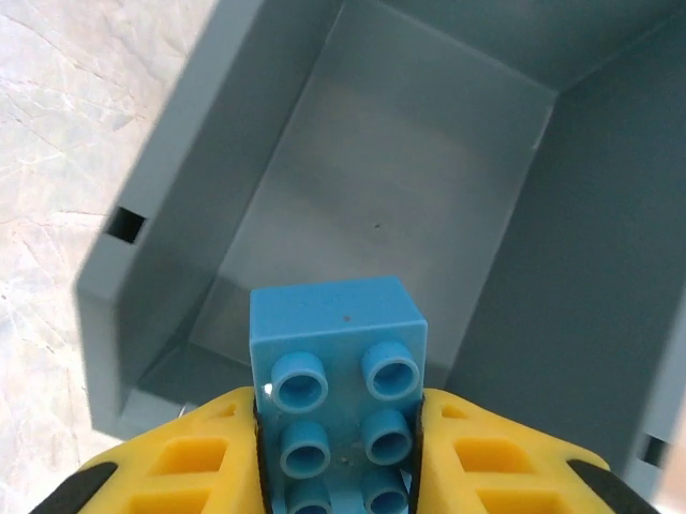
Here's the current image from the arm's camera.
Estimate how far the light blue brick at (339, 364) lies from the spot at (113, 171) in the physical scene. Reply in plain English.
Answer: It comes to 0.180 m.
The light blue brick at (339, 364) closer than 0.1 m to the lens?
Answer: yes
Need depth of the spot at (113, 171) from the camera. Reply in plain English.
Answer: That's 0.204 m.
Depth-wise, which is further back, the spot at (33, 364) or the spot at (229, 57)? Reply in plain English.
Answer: It's the spot at (33, 364).
